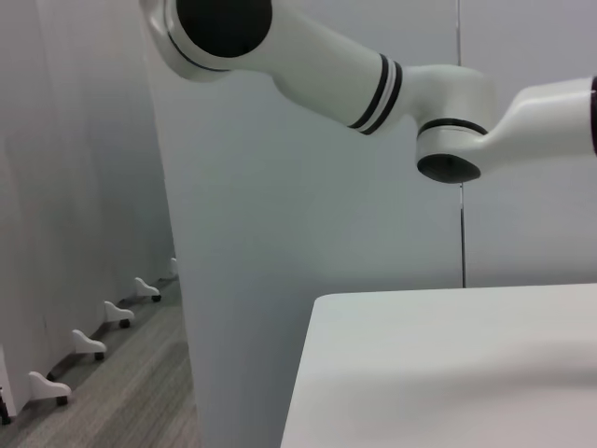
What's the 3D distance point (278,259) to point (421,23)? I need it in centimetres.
37.7 cm
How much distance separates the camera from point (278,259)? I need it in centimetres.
83.4 cm or so.
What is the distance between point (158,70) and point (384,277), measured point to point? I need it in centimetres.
Somewhere around 43.2 cm.
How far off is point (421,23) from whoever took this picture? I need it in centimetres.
About 72.6 cm from the camera.
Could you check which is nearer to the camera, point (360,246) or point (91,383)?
Point (360,246) is closer.
